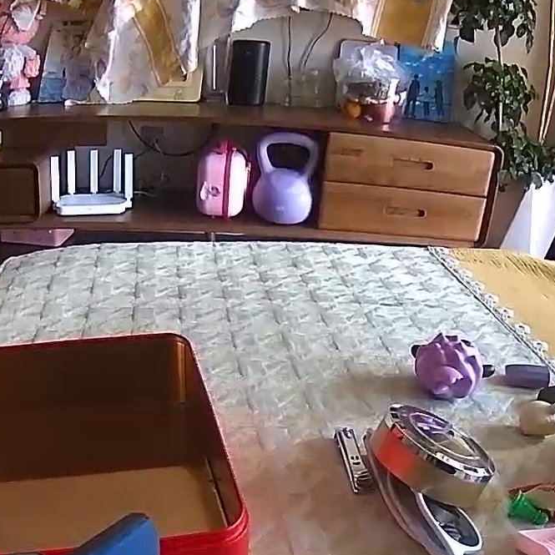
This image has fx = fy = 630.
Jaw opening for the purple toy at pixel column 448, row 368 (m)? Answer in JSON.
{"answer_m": 0.05}
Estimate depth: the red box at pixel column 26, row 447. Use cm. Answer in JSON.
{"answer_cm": 35}
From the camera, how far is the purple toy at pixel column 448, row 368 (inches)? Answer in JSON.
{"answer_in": 18}
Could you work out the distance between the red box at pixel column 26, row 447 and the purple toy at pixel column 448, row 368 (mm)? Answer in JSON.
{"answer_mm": 299}
